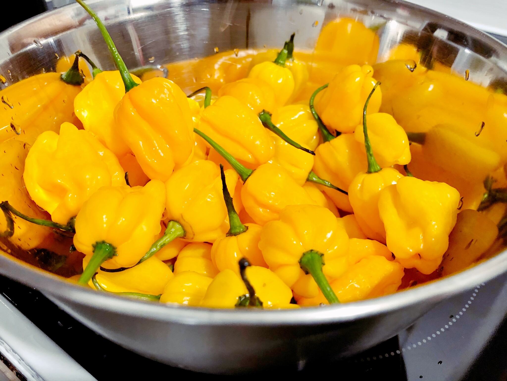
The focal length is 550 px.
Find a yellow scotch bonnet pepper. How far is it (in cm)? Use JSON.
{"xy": [418, 221], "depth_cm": 26.8}
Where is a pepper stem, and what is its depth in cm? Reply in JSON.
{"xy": [367, 142], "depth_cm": 28.8}
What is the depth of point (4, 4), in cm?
35.6
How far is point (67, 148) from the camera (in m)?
0.279
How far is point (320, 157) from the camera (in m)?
0.320
